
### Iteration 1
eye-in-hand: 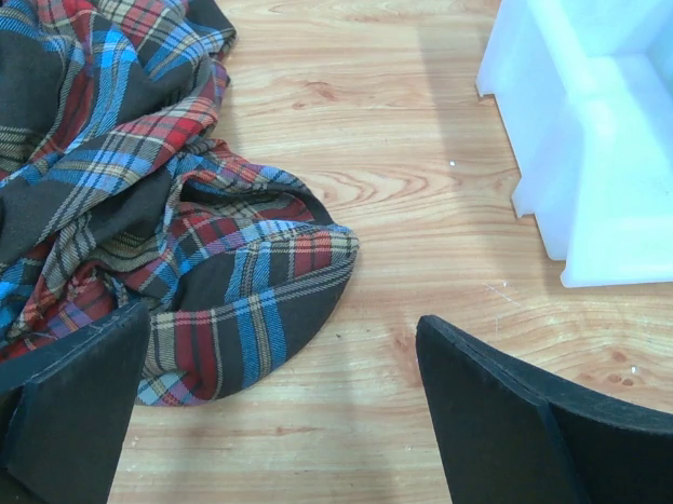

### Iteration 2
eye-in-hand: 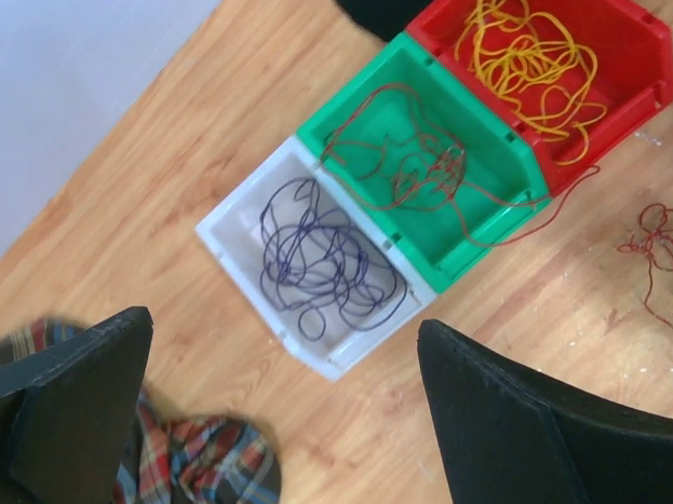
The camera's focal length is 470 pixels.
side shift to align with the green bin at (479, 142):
right by 158 millimeters
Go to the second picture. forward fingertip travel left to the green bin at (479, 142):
246 millimeters
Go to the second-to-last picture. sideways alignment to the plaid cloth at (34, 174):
left by 107 millimeters
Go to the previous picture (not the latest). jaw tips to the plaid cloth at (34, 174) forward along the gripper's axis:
72 millimeters
